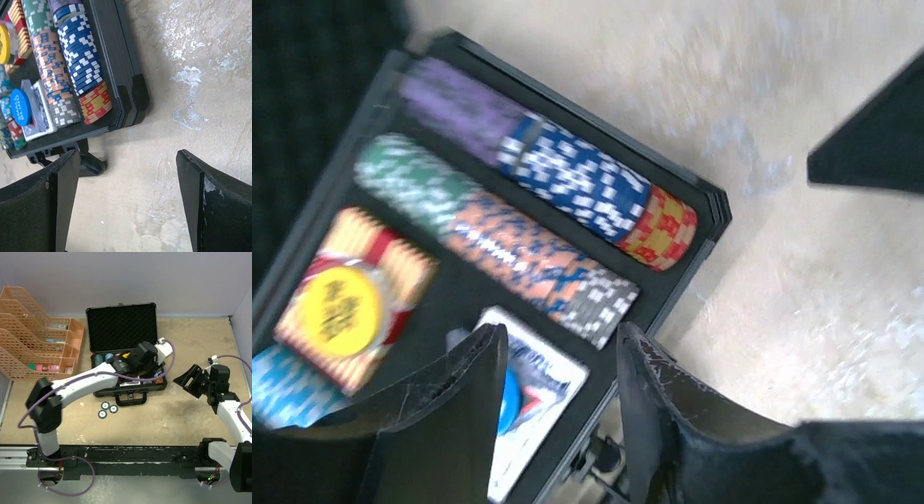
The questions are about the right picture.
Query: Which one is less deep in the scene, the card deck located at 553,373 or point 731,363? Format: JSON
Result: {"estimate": "card deck located at 553,373"}
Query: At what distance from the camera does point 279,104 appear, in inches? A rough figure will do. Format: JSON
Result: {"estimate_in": 10}
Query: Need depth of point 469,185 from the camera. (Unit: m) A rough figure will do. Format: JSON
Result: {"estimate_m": 0.25}
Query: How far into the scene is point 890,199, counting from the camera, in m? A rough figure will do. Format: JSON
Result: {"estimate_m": 0.27}
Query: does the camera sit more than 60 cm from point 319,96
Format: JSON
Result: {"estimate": false}
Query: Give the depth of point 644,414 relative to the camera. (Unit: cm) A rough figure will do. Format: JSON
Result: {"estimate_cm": 9}
